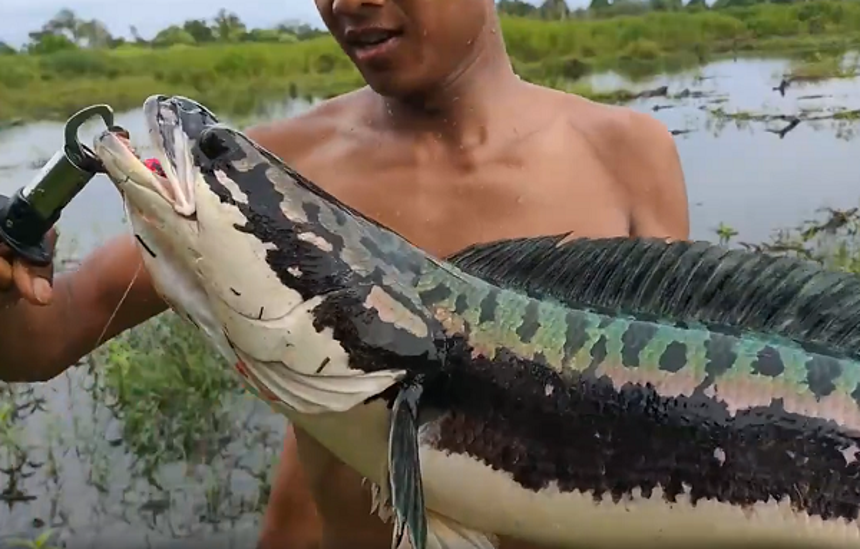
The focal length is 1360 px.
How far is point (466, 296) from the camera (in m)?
0.70
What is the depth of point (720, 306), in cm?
70.9
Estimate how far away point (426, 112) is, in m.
0.87
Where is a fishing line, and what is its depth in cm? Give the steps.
Pixel: (119, 304)
Edge pixels: (95, 347), (142, 260)
Span in pixels = sqrt((142 - 95)^2 + (347 - 260)^2) = 99 px
Actual span: about 6.0 cm
Distance from the camera = focal length * actual span / span in pixels = 1360 * 6.0 / 99 = 82.4 cm
